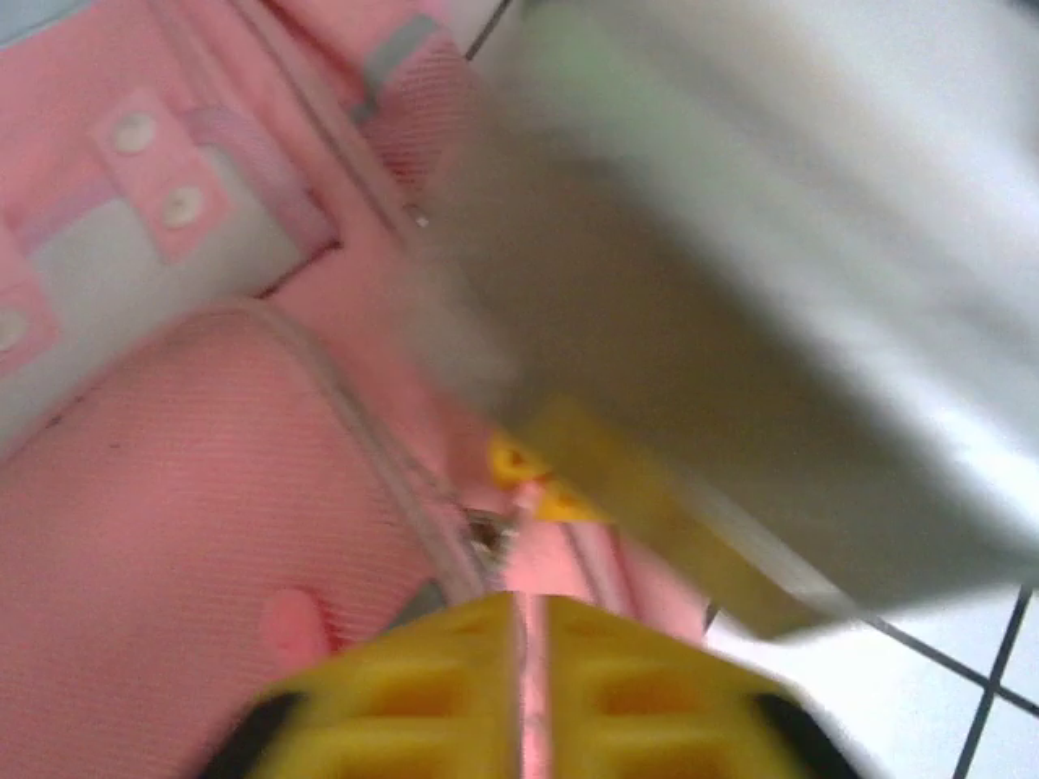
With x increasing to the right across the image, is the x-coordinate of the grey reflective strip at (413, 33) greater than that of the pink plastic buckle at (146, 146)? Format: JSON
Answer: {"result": "yes"}
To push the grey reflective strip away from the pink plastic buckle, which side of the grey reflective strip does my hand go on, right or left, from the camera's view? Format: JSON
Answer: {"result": "left"}
